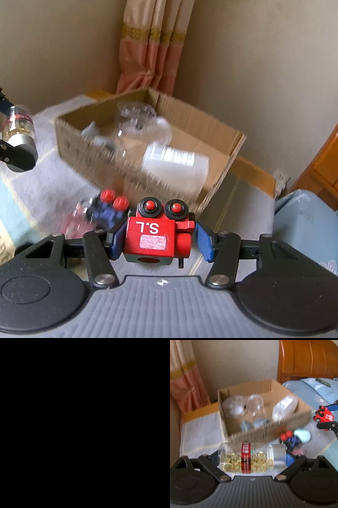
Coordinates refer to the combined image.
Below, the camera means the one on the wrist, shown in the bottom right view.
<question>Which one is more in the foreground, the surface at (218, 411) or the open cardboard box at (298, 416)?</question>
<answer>The open cardboard box at (298, 416).</answer>
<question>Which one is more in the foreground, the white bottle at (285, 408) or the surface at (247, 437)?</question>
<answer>The surface at (247, 437).</answer>
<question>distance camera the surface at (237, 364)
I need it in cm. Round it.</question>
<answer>75 cm.</answer>
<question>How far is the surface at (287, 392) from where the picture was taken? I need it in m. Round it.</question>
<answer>0.34 m.</answer>
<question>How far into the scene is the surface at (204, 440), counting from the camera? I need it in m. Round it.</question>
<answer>0.27 m.</answer>
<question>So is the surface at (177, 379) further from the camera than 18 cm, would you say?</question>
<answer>Yes.</answer>
